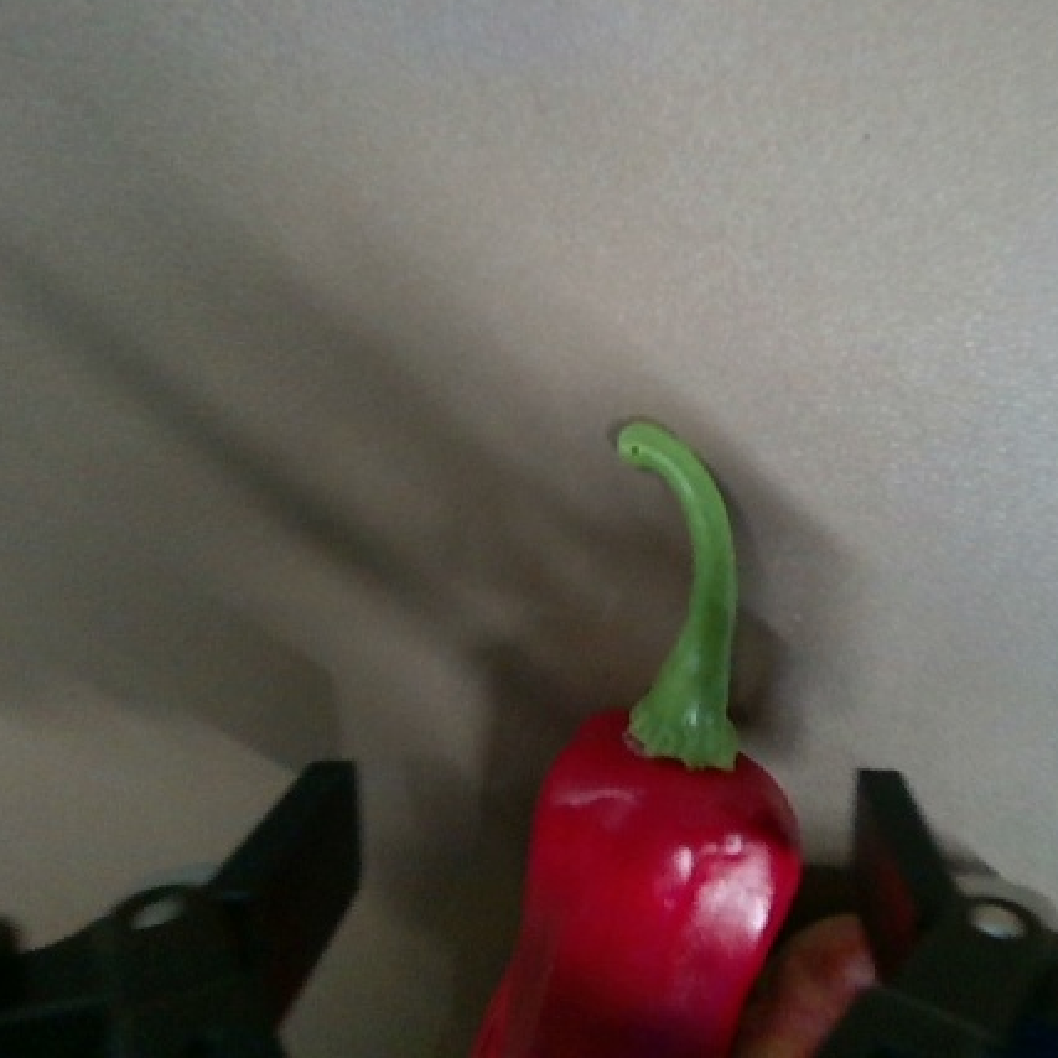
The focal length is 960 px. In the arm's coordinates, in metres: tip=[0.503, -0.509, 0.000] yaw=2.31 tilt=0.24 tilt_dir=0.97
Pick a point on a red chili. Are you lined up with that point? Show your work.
Red chili: at (647, 885)
Going straight down, the gripper lands at: (606, 837)
Error right in the image: about 0.007 m
Error up in the image: about 0.014 m (measured in the arm's xy plane; from this camera angle, the point appears below the landing spot)
Image right, in the arm's axes = (cos(yaw), sin(yaw)) = (cos(2.31), sin(2.31)) = (-0.674, 0.739)
Image up, in the arm's axes = (-sin(yaw), cos(yaw)) = (-0.739, -0.674)
Move = error right * image right + error up * image up = 0.007 * (-0.674, 0.739) + 0.014 * (-0.739, -0.674) = (-0.015, -0.004) m
Target = tip + move = (0.503, -0.509) + (-0.015, -0.004) = (0.488, -0.513) m
Distance to move = sqrt((-0.015)^2 + (-0.004)^2) = 0.016 m
Lined up (within 0.02 m)? 0.016 < 0.02, so yes
